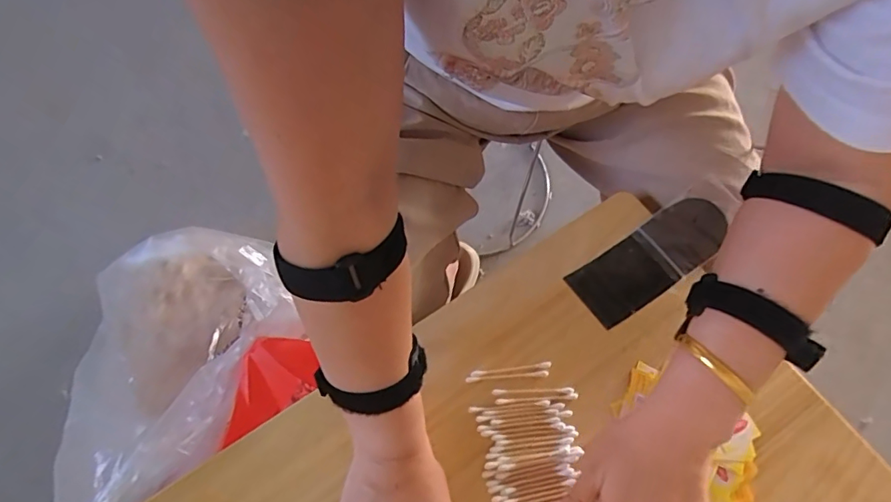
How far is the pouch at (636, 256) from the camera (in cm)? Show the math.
Opposite edges: (586, 306), (722, 212)
Actual span ≈ 16.3 cm
Apparent span = √((722 - 586)² + (306 - 212)²) = 165 px
Focal length ≈ 500 px
Depth = focal length × actual span / apparent span = 500 × 16.3 / 165 = 49.4 cm
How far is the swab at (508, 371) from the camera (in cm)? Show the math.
Opposite edges: (466, 379), (550, 368)
Actual span ≈ 7.6 cm
Apparent span = √((550 - 466)² + (379 - 368)²) = 85 px
Depth = focal length × actual span / apparent span = 500 × 7.6 / 85 = 44.7 cm
